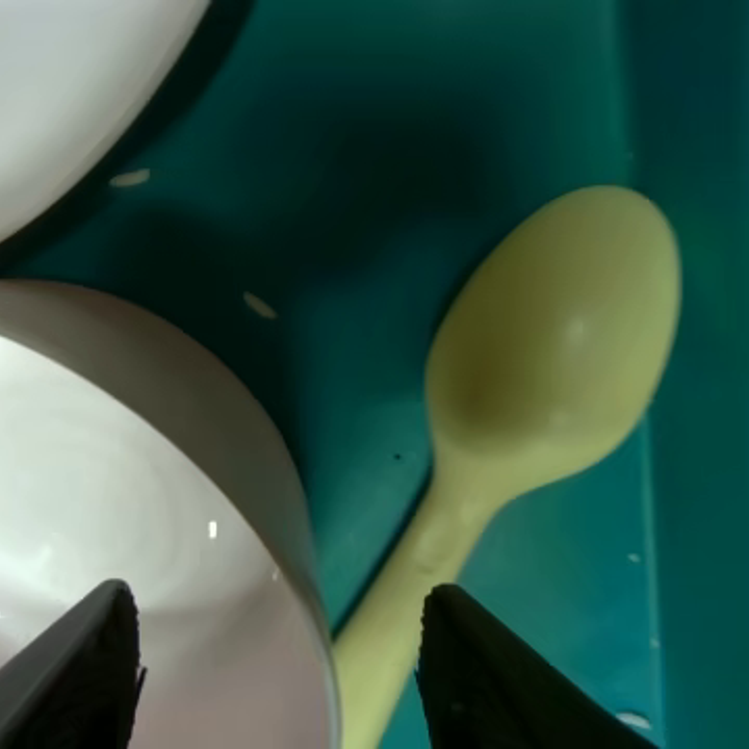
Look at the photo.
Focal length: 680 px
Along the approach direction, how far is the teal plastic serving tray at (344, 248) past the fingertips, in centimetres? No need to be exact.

4

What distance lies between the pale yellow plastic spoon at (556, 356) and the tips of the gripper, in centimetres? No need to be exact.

6

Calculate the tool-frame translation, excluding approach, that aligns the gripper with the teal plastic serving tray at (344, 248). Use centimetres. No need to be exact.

1 right; 4 up

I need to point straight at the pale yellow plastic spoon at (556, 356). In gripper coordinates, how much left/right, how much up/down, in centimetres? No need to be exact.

4 right; 3 up

